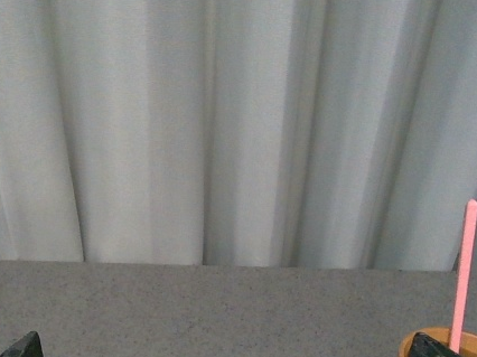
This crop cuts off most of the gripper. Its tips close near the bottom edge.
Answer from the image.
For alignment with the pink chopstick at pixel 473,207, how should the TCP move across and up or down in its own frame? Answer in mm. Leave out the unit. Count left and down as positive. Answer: (-200, 66)
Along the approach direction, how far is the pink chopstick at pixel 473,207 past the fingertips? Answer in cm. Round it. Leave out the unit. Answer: 21
